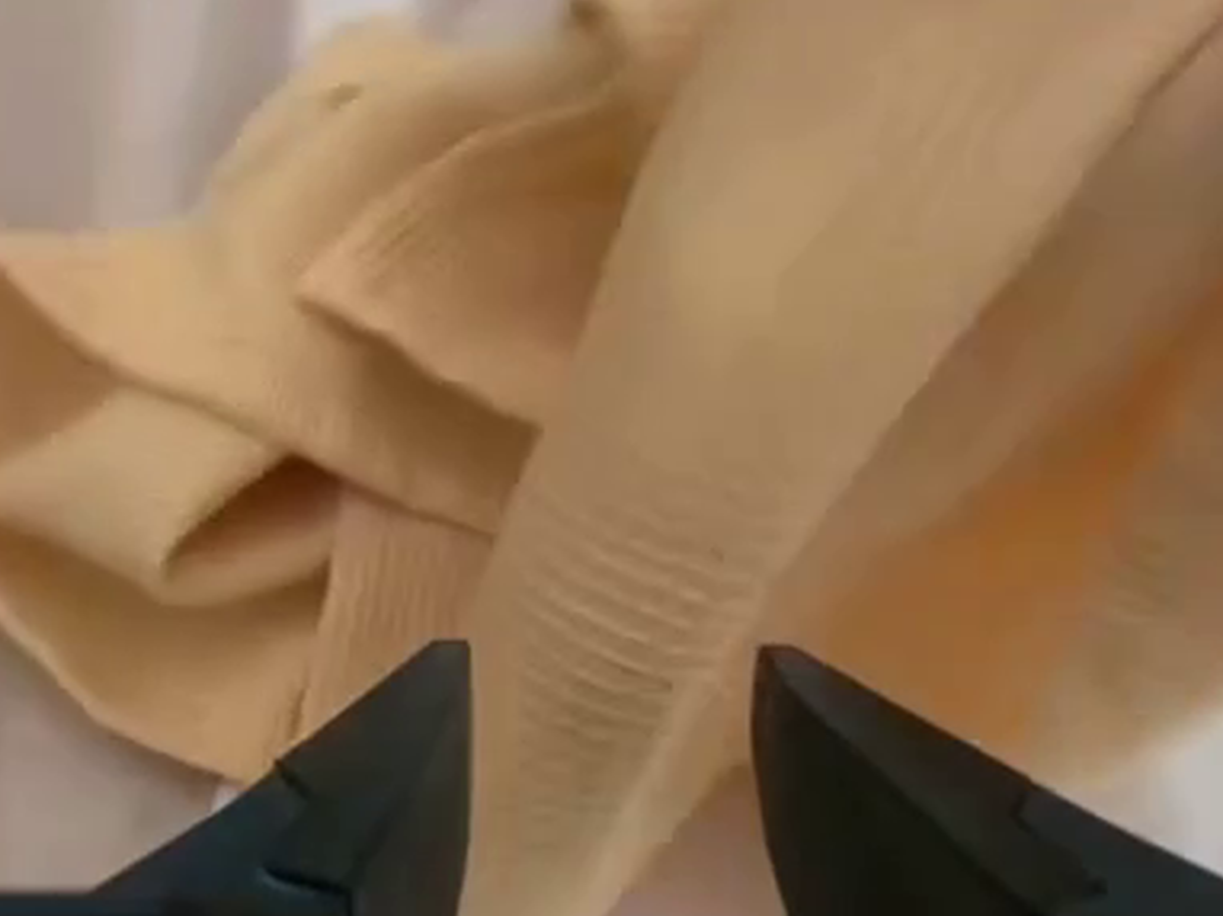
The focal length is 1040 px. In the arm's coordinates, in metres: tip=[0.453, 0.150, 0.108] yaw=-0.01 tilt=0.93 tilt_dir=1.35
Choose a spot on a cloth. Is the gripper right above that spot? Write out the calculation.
Cloth: at (834, 309)
Spot straight below the gripper: (537, 769)
Error right in the picture ~ 0.022 m
Error up in the picture ~ 0.040 m
Picture right, in the arm's axes = (cos(yaw), sin(yaw)) = (cos(-0.01), sin(-0.01)) = (1.000, -0.010)
Picture up, in the arm's axes = (-sin(yaw), cos(yaw)) = (0.010, 1.000)
Move = error right * picture right + error up * picture up = 0.022 * (1.000, -0.010) + 0.040 * (0.010, 1.000) = (0.022, 0.040) m
New position = tip + move = (0.453, 0.150) + (0.022, 0.040) = (0.475, 0.190) m
Length of the move = sqrt(0.022**2 + 0.040**2) = 0.046 m
Lined up (within 0.02 m)? 0.046 >= 0.02, so no
